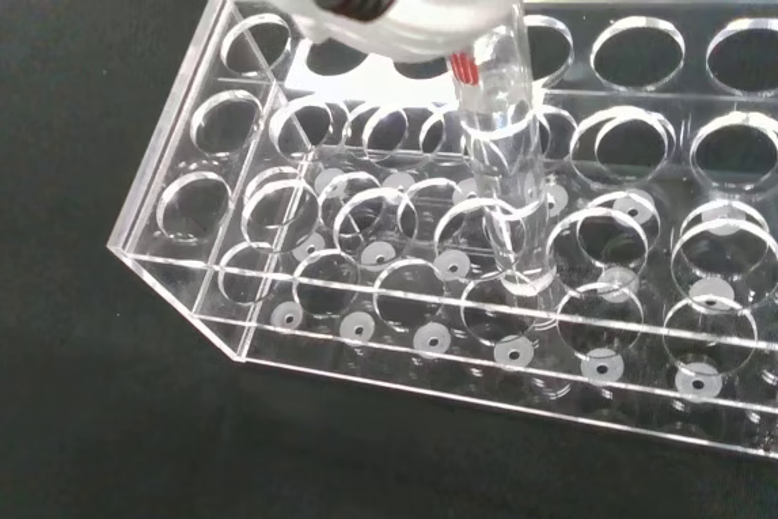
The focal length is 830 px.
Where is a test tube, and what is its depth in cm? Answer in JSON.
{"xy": [489, 71], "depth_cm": 15.3}
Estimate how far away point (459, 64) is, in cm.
15.1
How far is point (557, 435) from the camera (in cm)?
22.5
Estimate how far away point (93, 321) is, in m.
0.287
